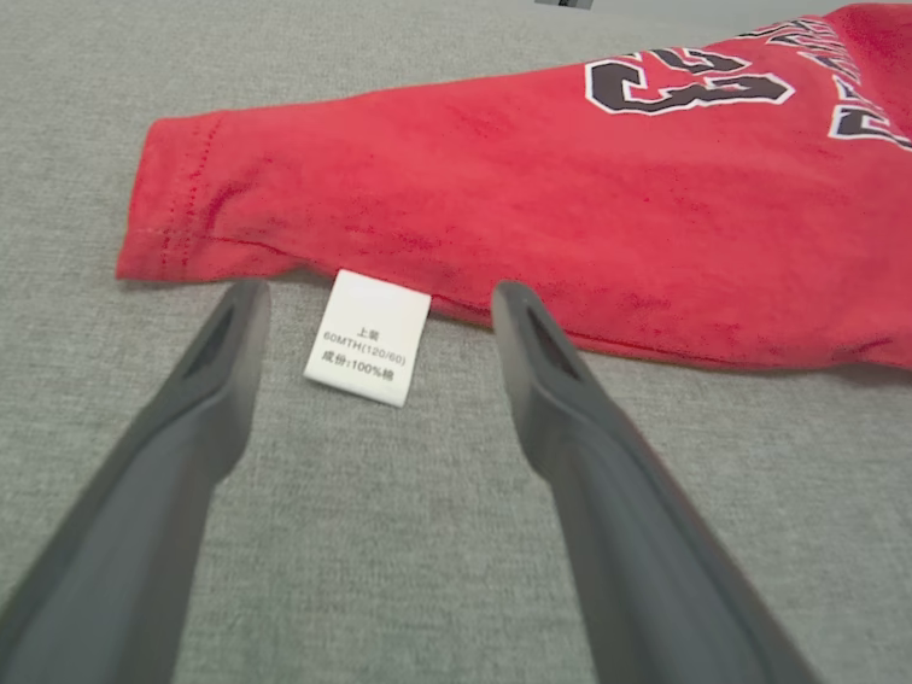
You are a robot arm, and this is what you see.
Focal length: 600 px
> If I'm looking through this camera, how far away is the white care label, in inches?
around 6.3 inches
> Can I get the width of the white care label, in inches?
around 1.0 inches
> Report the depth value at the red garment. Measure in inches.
around 7.4 inches
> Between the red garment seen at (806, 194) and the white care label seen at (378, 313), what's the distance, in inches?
around 5.7 inches
